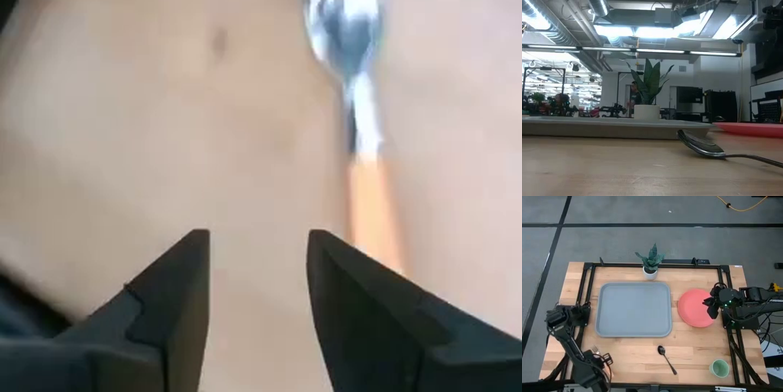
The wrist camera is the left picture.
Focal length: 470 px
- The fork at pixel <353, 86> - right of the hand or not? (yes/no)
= yes
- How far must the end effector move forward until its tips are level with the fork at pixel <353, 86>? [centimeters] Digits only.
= 6.3
